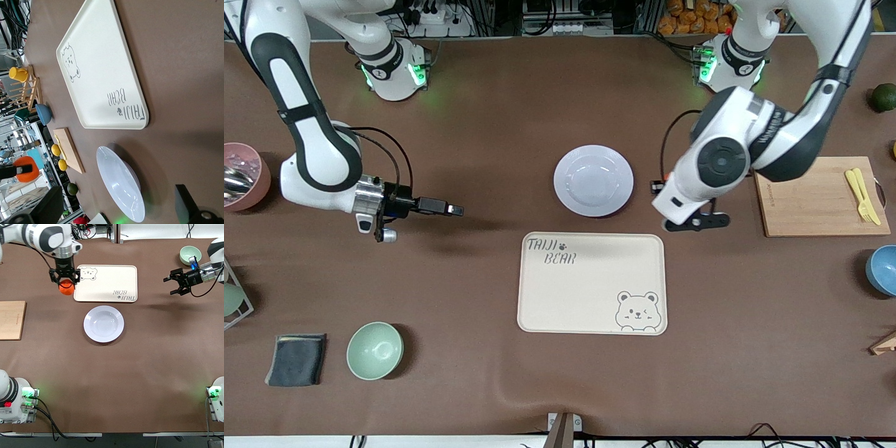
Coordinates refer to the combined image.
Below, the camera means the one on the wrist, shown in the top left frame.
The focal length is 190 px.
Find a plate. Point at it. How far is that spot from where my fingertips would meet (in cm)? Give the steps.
Where the fingertips would meet: at (119, 187), depth: about 16.4 cm
Plate: at (119, 182), depth: about 55.8 cm
Ahead = object depth - fingertip depth = 55.8 - 16.4 = 39.4 cm
Right of the fingertips: about -2.5 cm
Down from the fingertips: about 12.9 cm
Straight-line distance = sqrt(ahead^2 + right^2 + down^2) = sqrt(39.4^2 + (-2.5)^2 + 12.9^2) = 41.5 cm
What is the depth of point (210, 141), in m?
0.255
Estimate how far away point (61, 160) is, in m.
1.249
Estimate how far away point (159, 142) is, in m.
0.350
